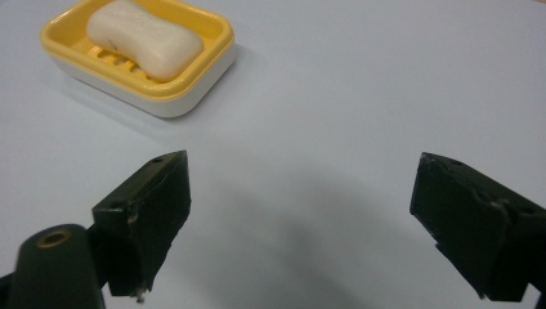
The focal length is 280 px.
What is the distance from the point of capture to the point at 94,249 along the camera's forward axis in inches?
2.54

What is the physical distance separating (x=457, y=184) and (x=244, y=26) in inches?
10.00

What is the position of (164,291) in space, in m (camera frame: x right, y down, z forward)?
(-0.060, 0.076, 0.154)

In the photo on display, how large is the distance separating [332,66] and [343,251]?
161mm

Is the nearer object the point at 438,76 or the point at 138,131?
the point at 138,131

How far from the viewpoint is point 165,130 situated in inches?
8.22

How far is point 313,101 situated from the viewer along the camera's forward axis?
22.9cm

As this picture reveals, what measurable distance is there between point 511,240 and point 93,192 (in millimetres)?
208

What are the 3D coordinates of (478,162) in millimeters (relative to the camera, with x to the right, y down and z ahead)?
(152, 6, 204)

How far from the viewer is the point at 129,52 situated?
0.20 meters

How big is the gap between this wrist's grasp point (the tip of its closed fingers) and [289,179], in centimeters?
8.0

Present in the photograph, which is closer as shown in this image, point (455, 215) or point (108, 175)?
point (455, 215)

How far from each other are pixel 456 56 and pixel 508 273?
26.3 centimetres

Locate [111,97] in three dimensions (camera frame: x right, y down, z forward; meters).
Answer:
(-0.129, -0.047, 0.223)

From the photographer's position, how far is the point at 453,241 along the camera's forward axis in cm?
7.6

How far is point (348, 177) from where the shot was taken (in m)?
0.19

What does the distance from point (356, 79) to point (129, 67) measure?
0.619 ft

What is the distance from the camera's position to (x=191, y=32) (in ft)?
0.68

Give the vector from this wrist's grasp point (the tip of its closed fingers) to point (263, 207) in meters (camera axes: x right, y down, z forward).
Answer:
(-0.014, 0.026, 0.068)

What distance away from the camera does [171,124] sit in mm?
212

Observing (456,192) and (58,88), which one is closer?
(456,192)

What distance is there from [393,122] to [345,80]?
55 mm

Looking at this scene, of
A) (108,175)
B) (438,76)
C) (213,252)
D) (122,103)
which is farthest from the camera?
(438,76)

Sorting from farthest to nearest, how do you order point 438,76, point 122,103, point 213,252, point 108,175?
point 438,76 → point 122,103 → point 108,175 → point 213,252

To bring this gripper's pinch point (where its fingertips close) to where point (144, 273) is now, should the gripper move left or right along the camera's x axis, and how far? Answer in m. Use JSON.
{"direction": "left", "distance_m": 0.040}

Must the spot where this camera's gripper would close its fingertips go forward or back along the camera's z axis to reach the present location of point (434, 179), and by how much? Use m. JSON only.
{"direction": "back", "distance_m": 0.030}

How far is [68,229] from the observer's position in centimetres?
6.4
